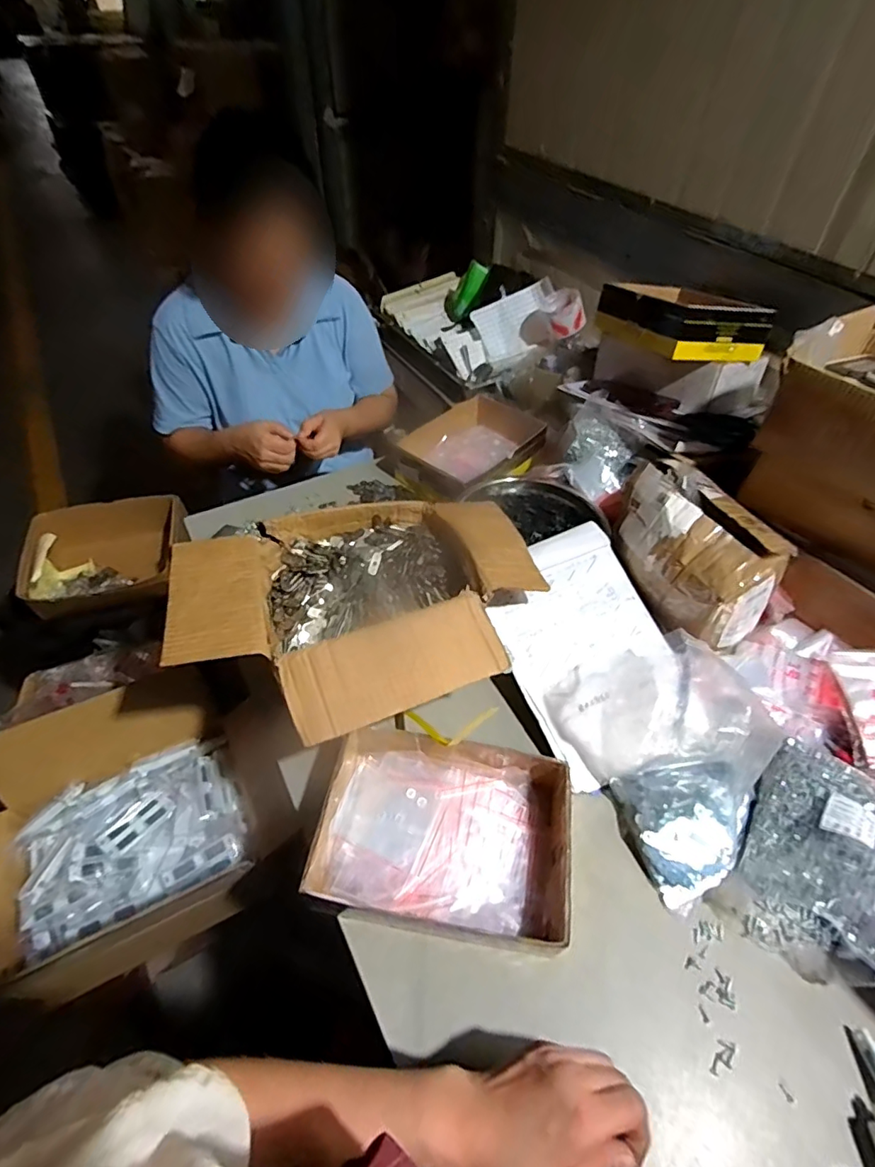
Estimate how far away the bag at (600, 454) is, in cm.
90.2
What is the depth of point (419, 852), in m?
0.535
